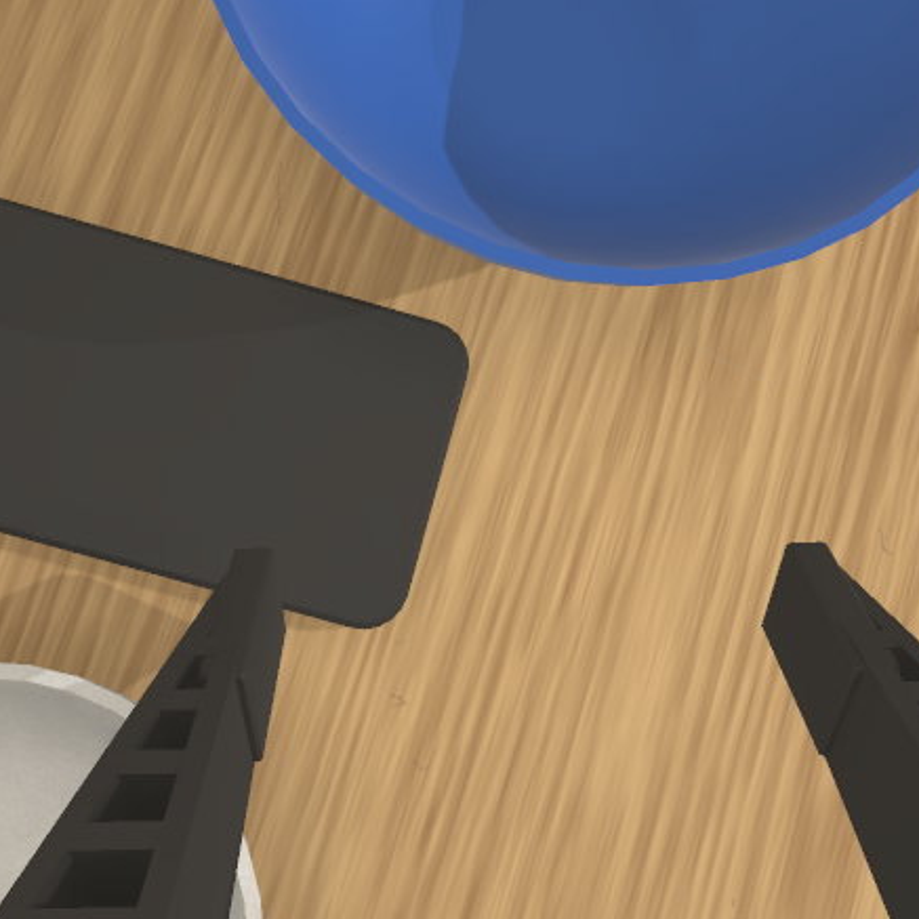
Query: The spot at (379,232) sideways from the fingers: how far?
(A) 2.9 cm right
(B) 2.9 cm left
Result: B
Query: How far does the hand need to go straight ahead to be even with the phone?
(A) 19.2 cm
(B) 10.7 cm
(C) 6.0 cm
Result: C
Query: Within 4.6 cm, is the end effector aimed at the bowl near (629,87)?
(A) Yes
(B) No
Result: B
